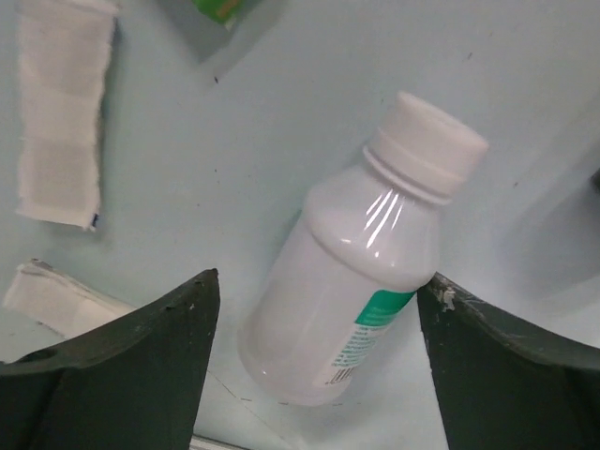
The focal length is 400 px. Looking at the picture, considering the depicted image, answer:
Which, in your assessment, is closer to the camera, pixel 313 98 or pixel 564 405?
pixel 564 405

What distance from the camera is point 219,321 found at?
18.6 centimetres

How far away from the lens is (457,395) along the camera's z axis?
103mm

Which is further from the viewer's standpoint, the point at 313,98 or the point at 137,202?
the point at 137,202

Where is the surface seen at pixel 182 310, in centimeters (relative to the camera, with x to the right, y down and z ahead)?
(-3.1, 2.3, 10.8)

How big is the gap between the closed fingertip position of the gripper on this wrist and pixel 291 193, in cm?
3.3

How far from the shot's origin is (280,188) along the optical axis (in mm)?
152

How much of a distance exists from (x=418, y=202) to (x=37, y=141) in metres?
0.137

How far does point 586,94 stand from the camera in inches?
4.61

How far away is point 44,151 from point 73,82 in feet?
0.097

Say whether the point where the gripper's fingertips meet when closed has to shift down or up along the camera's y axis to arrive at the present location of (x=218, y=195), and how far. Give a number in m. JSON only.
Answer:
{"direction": "up", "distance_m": 0.031}

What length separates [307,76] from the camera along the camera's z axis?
133 millimetres

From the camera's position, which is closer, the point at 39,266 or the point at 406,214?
the point at 406,214

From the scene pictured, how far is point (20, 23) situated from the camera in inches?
5.35

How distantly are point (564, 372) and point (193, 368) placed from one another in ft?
0.307

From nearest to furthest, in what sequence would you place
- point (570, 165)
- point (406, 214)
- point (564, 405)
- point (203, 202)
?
point (564, 405) < point (406, 214) < point (570, 165) < point (203, 202)

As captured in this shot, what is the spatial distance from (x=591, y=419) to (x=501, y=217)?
0.312 ft

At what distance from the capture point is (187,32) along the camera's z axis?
0.136 m

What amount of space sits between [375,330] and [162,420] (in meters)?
0.060

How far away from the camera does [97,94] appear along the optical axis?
0.143m

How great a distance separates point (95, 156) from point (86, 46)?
38mm

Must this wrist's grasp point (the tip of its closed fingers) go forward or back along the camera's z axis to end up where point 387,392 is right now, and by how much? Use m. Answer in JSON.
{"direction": "forward", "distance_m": 0.034}

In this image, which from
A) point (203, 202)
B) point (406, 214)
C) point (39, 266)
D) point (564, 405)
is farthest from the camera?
point (39, 266)

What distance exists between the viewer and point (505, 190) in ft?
0.441

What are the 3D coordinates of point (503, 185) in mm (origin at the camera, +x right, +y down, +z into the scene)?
(70, -14, 134)

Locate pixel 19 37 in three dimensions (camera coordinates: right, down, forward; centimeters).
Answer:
(-9.3, -6.2, 13.8)

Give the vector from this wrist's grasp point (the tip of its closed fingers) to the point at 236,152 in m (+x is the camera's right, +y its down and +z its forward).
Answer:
(-0.030, -0.046, 0.001)
